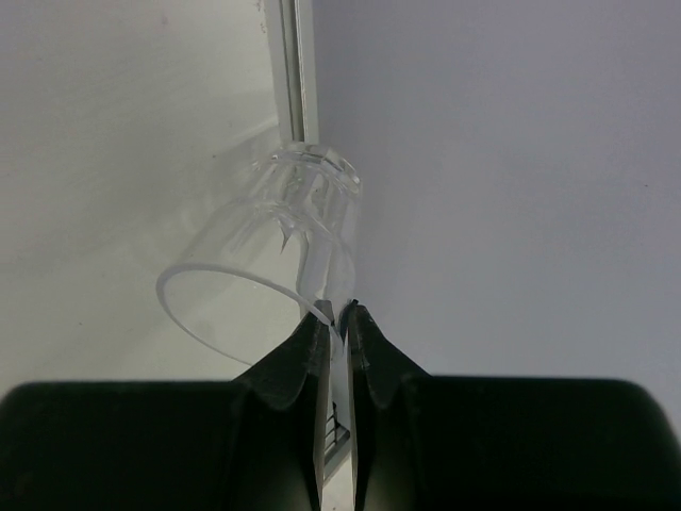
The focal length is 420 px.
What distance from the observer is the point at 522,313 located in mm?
235

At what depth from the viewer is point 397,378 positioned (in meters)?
0.08

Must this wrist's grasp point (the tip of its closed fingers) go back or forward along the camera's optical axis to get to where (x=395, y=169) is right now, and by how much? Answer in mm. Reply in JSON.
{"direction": "forward", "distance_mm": 81}

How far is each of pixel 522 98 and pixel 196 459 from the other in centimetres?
18.7

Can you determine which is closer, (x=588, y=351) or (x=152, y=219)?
(x=152, y=219)

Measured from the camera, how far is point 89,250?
137mm

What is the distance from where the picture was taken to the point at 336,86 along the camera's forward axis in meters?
0.22

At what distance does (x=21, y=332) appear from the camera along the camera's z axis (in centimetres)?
13.2

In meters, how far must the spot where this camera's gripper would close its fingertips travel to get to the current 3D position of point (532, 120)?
0.12

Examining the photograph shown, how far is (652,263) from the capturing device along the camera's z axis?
0.596 feet

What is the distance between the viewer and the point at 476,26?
17.1cm

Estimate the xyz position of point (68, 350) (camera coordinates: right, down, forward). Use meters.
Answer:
(-0.095, 0.034, 0.148)

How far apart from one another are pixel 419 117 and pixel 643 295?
133mm

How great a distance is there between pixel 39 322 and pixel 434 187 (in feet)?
0.60

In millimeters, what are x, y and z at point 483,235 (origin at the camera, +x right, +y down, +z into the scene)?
(78, -10, 223)

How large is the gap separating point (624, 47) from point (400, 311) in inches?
7.59

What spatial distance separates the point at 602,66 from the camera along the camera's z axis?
0.15 metres

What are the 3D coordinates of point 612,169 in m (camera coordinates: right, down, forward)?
(0.114, -0.035, 0.171)

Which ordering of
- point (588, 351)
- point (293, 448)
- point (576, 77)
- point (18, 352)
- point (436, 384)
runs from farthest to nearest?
point (588, 351) → point (576, 77) → point (18, 352) → point (293, 448) → point (436, 384)

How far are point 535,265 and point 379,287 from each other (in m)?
0.11

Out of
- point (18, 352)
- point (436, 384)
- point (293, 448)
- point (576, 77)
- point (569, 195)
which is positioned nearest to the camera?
point (436, 384)

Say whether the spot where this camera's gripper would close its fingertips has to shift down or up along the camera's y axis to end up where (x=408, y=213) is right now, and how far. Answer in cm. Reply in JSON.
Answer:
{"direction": "up", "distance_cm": 4.4}

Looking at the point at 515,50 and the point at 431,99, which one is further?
the point at 431,99

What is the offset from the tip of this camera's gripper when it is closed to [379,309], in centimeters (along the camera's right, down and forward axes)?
(3.1, 1.9, 15.5)

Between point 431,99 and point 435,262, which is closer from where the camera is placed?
point 431,99

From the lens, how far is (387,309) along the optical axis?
298 mm

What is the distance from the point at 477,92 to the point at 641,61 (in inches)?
2.34
